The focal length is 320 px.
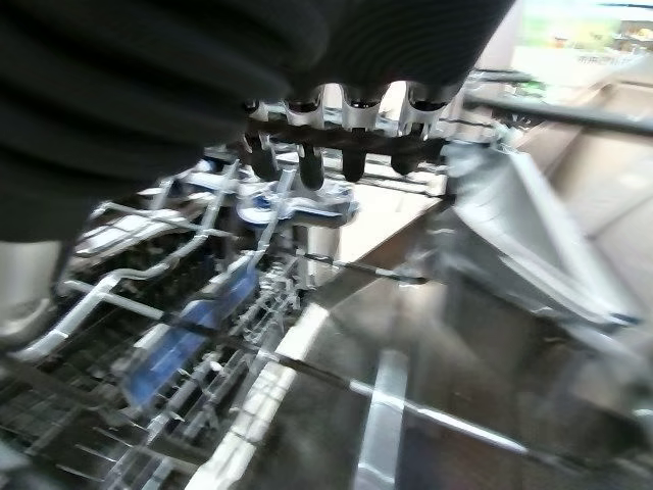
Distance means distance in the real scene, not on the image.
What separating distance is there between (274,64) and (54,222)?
0.059 meters

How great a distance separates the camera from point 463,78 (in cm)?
7.7

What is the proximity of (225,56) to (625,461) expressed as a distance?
25.7 centimetres

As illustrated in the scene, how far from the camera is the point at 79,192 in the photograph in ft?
0.216

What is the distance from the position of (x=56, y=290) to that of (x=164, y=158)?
0.069m

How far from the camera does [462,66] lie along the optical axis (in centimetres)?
7.2

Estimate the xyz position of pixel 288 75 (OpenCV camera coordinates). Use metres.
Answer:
(-0.004, -0.035, 0.060)

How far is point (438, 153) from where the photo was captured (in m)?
0.153

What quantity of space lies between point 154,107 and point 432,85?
6.2cm

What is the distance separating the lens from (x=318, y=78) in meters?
0.073

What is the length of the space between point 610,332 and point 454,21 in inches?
8.91

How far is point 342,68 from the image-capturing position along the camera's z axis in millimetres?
71

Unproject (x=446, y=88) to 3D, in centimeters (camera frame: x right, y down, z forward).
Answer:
(3.3, -4.2, 7.8)

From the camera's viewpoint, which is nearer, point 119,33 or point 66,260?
point 119,33

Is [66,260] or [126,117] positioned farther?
[66,260]

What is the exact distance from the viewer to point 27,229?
0.070 m

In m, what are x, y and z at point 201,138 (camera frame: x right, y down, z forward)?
(-0.021, -0.023, 0.060)

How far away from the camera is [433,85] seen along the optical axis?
0.077 m

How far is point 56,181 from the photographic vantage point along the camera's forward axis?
62 mm
